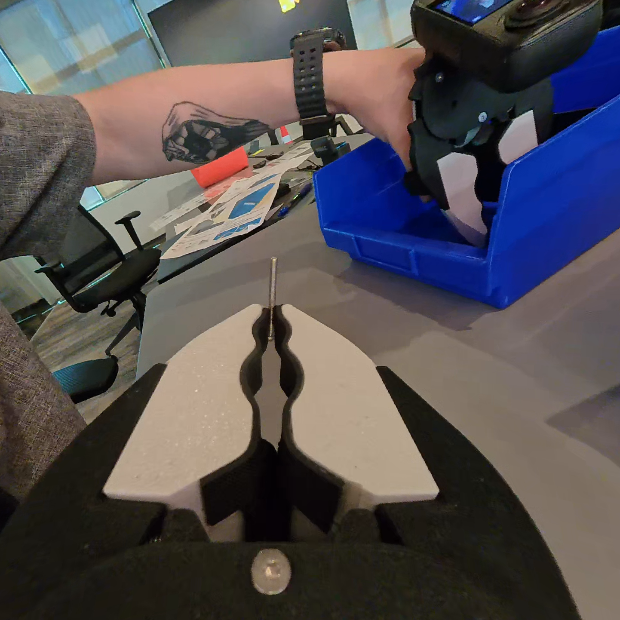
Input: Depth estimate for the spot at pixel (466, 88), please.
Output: 25.9 cm.
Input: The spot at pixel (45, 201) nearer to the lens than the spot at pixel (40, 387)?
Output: No.
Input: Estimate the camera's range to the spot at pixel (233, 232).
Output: 72.2 cm.
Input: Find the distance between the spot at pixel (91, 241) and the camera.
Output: 209.6 cm.
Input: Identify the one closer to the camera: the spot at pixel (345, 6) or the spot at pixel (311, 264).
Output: The spot at pixel (311, 264).
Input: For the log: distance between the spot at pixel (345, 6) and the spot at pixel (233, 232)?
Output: 369.1 cm.
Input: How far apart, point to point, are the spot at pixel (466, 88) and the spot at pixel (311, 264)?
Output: 23.1 cm.
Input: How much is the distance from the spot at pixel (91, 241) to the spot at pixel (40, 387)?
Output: 223.6 cm.
